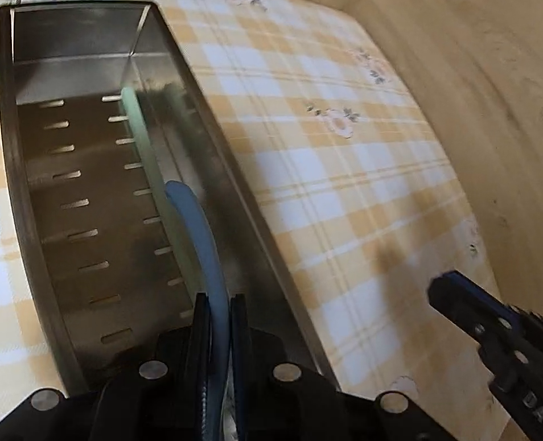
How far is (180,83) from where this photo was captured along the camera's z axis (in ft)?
0.530

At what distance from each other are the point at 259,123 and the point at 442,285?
0.513 ft

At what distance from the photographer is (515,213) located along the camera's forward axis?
1.154ft

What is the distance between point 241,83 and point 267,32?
9.6cm

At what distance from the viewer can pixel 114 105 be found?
0.177 m

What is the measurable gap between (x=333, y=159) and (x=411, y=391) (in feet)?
0.599

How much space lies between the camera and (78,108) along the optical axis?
0.163m

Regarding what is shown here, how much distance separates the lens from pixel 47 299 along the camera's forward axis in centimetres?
9.0

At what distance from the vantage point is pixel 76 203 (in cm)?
14.5

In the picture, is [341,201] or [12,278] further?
[341,201]

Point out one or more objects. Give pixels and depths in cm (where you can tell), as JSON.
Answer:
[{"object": "metal tray", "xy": [261, 230], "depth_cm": 14.5}, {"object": "blue spoon", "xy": [205, 268]}, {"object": "green utensil", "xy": [139, 137], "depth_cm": 17.6}, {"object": "checked worktop", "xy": [335, 198], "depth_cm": 24.5}]

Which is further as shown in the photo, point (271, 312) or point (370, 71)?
point (370, 71)

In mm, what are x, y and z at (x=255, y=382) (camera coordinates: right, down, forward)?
(-3, 40, 80)

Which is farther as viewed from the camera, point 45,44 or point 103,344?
point 45,44

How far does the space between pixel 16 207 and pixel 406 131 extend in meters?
0.372

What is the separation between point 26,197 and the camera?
97 millimetres

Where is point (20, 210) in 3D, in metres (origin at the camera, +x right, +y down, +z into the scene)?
(-0.082, -0.003, 0.094)

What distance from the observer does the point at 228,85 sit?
23.6 cm
